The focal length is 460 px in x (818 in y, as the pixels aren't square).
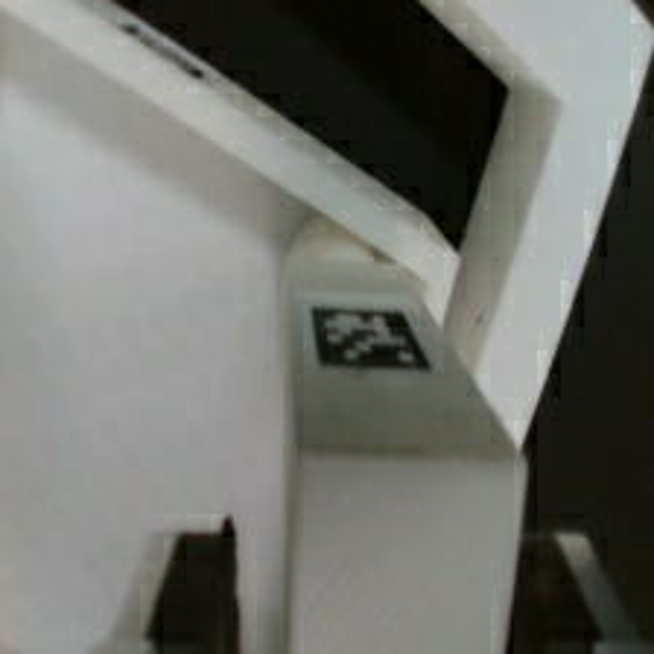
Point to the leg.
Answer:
(395, 497)

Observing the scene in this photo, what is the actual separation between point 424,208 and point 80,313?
0.108 metres

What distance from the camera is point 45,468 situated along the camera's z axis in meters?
0.147

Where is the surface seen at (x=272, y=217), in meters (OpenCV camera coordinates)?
(-0.018, -0.018, 0.142)

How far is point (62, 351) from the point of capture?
0.141 m

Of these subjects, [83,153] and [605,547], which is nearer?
[83,153]

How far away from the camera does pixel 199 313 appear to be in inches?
5.67

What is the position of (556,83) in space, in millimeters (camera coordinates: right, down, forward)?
(58, -35, 120)

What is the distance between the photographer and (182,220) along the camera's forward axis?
138 mm

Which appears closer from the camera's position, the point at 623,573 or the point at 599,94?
the point at 599,94

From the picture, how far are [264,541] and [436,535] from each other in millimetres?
104

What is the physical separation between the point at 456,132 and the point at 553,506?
0.091 metres

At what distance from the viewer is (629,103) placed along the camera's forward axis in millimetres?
124

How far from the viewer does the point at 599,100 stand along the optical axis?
0.123 m

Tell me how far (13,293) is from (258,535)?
8.6 cm

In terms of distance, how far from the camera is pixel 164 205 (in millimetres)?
137

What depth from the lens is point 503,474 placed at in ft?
0.224

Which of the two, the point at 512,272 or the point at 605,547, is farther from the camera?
the point at 605,547
